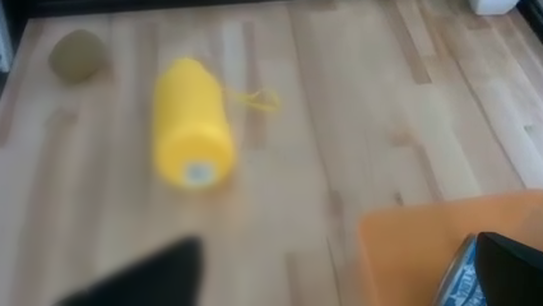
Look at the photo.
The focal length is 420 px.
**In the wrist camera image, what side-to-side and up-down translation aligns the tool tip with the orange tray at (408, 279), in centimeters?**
The offset is 8.1 cm to the right and 16.4 cm down.

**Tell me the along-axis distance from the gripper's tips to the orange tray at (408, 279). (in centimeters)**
Close to 23.8 cm.

